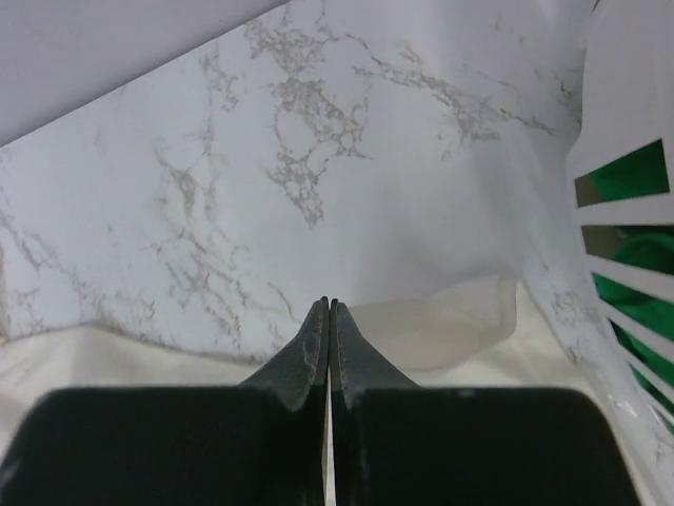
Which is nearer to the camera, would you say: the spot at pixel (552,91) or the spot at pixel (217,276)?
the spot at pixel (552,91)
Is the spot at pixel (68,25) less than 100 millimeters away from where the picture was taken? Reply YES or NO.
NO
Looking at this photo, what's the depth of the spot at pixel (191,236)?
~280 millimeters
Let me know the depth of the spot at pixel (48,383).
~319 millimeters
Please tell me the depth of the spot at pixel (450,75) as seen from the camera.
~232 millimeters
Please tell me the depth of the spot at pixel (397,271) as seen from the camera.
~246 millimeters
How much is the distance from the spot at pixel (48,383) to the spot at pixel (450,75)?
~363 millimeters
